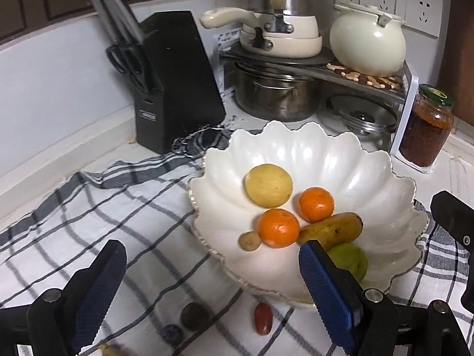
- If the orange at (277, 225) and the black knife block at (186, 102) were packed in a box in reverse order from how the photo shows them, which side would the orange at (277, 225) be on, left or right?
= left
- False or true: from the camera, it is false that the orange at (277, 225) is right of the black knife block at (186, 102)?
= false
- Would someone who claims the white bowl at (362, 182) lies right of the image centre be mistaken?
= no
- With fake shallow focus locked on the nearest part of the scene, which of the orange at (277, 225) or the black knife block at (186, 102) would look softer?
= the black knife block
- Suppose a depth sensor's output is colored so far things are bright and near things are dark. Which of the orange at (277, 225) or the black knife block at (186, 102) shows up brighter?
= the black knife block
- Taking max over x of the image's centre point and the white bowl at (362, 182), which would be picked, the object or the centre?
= the object
